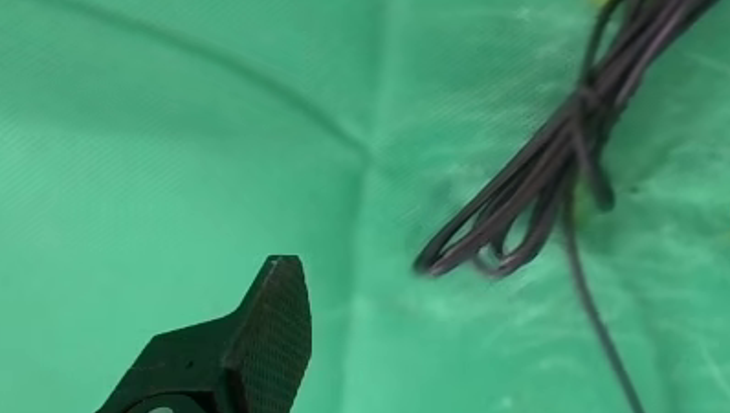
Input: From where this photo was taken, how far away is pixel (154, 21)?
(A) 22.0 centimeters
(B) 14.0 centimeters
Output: (A) 22.0 centimeters
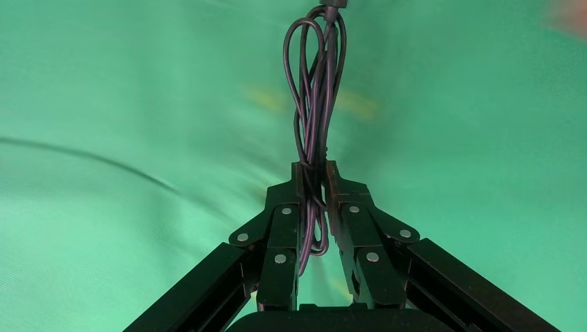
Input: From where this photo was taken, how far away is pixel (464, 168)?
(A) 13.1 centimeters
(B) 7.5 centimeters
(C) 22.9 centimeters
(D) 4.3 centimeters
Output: (C) 22.9 centimeters
